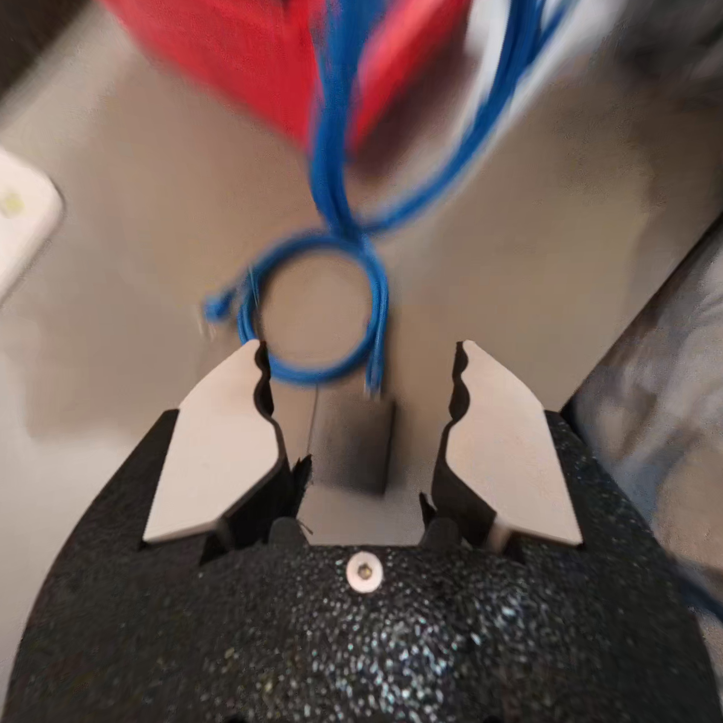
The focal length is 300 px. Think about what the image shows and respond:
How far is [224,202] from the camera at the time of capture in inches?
10.26

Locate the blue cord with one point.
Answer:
(324, 305)

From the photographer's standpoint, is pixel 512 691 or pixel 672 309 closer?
pixel 512 691

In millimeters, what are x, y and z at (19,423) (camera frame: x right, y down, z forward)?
(-283, 51, 250)

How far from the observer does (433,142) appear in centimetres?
24.0

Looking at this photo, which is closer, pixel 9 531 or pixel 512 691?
pixel 512 691

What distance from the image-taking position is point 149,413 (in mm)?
236

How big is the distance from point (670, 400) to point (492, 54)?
0.946 feet

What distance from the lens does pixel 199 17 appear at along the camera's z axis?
0.19 metres

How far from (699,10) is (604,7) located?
0.225ft

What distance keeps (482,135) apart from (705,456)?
0.20 m

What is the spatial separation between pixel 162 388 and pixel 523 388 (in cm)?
25.2

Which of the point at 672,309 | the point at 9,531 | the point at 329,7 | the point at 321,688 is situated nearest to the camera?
the point at 321,688

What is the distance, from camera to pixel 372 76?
0.643 ft

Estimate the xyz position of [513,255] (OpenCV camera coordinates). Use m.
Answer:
(0.108, -0.075, 0.217)

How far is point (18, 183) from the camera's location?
29.3 cm

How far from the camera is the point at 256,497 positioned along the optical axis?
0.212 feet

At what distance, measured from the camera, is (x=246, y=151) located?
266 millimetres
